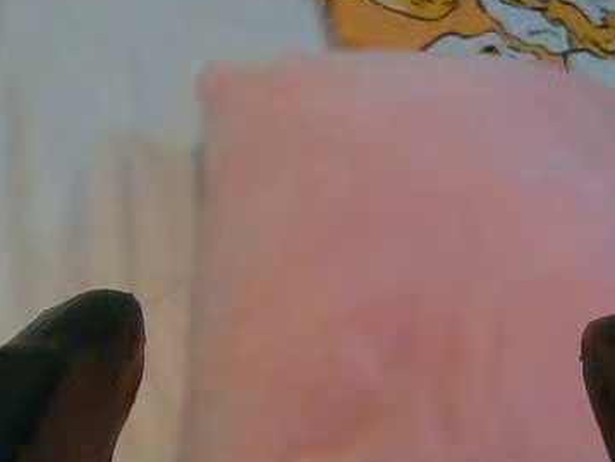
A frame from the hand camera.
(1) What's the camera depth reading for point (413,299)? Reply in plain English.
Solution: Looks like 21.6 centimeters.
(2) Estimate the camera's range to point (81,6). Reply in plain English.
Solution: Estimated at 48.0 centimeters.
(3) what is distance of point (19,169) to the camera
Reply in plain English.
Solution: About 35.8 centimeters from the camera.
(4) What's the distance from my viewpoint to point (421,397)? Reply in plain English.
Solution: The depth is 18.8 centimeters.
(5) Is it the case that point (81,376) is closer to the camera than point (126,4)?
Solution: Yes
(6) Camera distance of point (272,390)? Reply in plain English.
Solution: The depth is 20.5 centimeters.
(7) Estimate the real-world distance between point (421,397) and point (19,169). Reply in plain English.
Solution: My estimate is 25.7 centimeters.
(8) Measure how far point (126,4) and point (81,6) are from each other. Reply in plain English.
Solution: Just about 3.2 centimeters.
